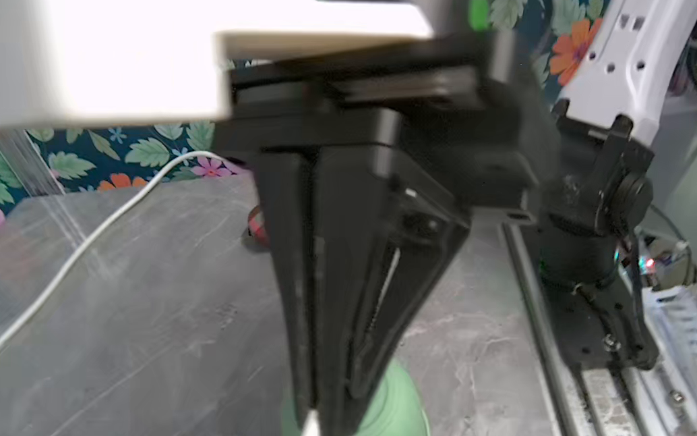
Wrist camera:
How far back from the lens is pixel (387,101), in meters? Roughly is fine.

Somewhere near 0.13 meters.

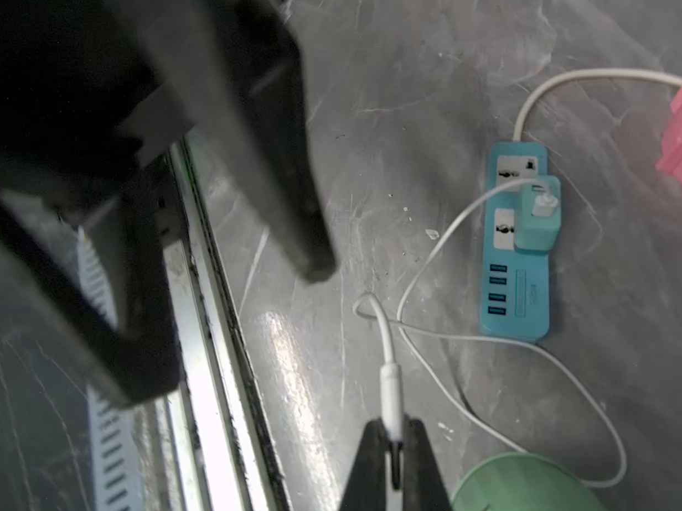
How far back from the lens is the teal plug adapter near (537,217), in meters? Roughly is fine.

Somewhere near 0.26 meters.

